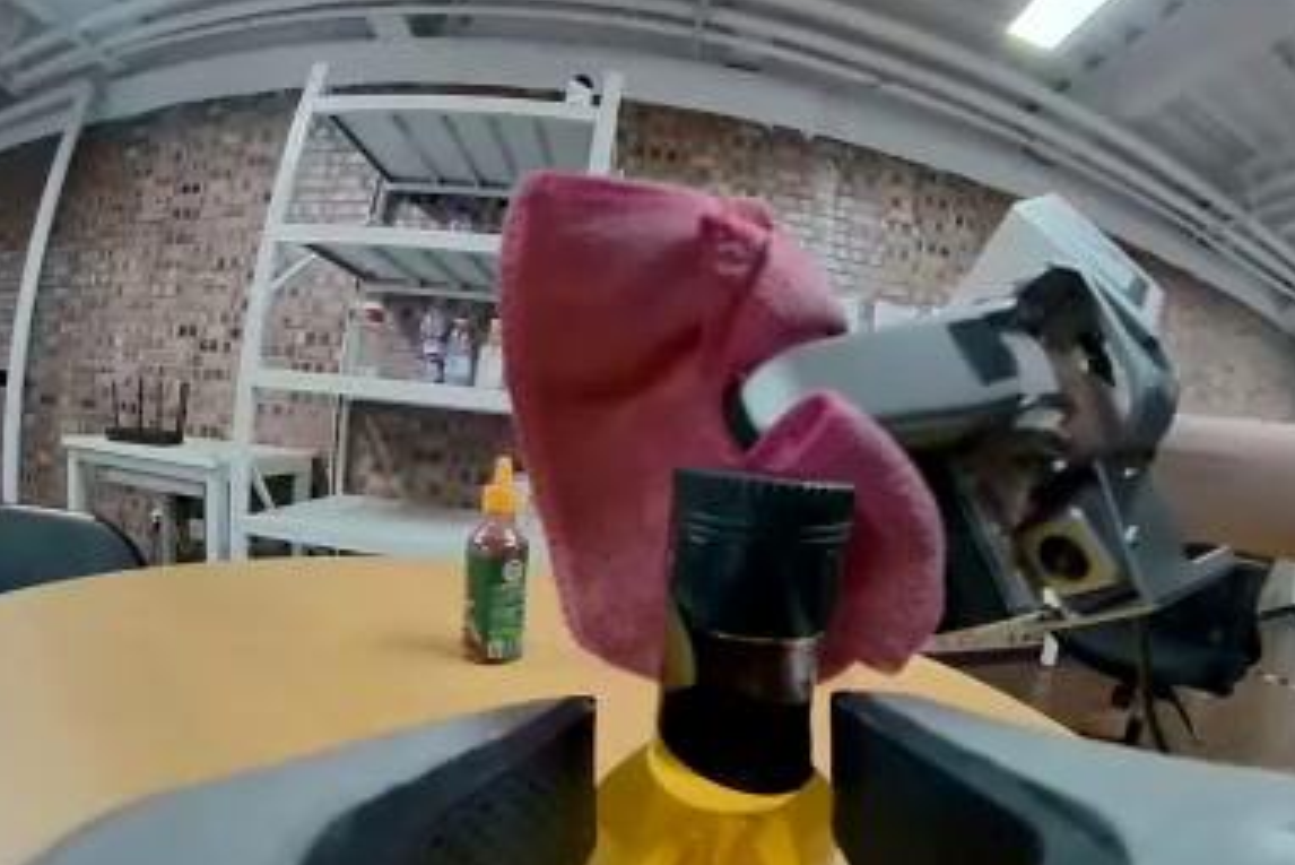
gripper opening for the black cap at (761, 544)	28 millimetres.
the bottle at (496, 561) depth estimate	407 millimetres.
estimated 3D distance, the bottle at (496, 561) to the pink cloth at (639, 296)	358 millimetres.
lens-to-black cap at (761, 544) distance	81 millimetres.
